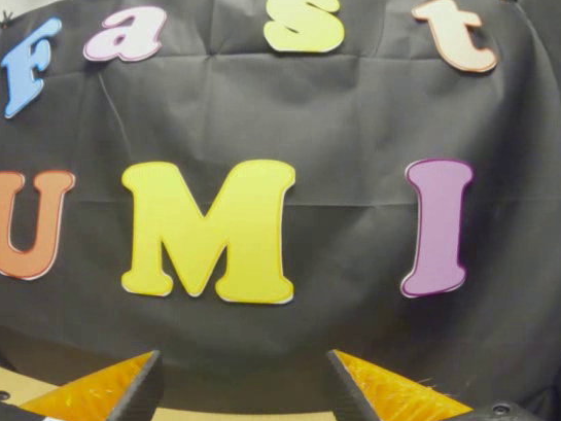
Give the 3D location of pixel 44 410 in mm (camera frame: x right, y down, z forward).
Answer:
(-74, 74, 66)

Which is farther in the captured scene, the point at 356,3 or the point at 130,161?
the point at 356,3

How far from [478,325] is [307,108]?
0.680m

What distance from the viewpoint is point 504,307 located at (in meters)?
0.609

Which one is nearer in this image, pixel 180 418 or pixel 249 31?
pixel 180 418

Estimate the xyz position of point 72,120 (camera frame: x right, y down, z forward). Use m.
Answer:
(-0.510, -0.256, 0.672)

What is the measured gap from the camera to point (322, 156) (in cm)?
65.4

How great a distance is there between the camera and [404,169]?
0.644 m

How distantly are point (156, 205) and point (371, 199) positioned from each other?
0.427m

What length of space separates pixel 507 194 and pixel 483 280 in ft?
0.750

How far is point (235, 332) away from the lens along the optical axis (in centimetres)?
60.0

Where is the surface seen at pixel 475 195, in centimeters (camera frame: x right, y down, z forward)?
(42.4, -3.8, 62.6)

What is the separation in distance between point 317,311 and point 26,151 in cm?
82.6

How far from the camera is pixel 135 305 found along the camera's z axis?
0.604 metres

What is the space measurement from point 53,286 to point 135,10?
35.24 inches

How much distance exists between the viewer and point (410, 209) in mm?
621

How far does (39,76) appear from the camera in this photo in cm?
69.1

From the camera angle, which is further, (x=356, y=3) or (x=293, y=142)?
(x=356, y=3)

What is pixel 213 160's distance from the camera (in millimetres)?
648

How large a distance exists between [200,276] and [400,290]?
1.305 feet

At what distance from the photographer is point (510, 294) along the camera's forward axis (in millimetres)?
610
